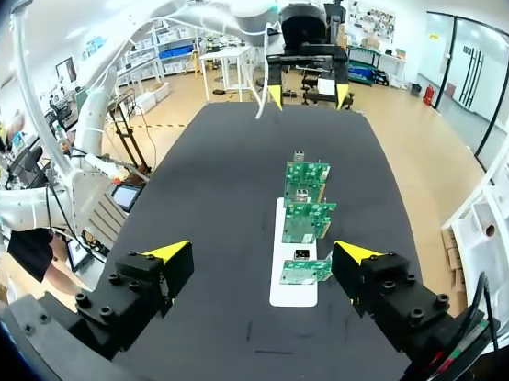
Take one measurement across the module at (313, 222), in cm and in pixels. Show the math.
Physical size ~ 6.7 cm
Endpoints: (285, 222), (330, 223)
Size in pixels = sqrt((330 - 285)**2 + (223 - 222)**2) = 45 px
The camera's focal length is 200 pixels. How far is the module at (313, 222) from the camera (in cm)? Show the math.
Distance from the camera = focal length * physical size / size in pixels = 200 * 6.7 / 45 = 29.8 cm
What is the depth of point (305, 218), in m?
0.268
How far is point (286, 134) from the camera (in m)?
0.598
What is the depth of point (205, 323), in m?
0.240
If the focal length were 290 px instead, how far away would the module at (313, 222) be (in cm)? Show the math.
Distance from the camera = focal length * physical size / size in pixels = 290 * 6.7 / 45 = 43.2 cm
